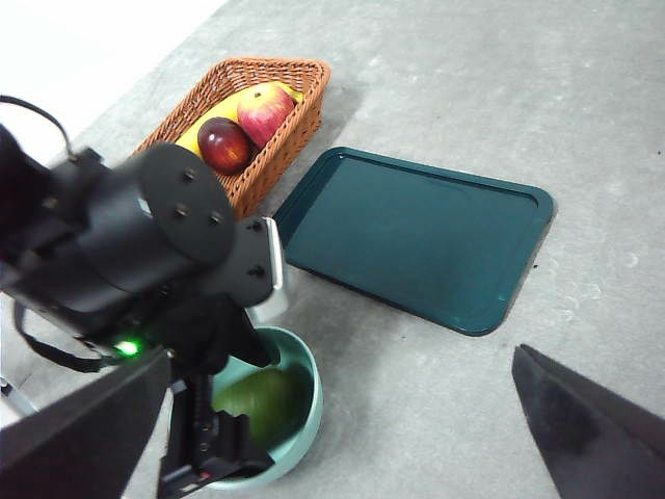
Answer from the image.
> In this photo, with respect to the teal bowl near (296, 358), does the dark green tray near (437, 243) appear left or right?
right
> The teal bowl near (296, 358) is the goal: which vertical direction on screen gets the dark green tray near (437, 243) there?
down
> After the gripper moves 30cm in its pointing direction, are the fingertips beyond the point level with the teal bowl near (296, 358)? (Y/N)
Y.
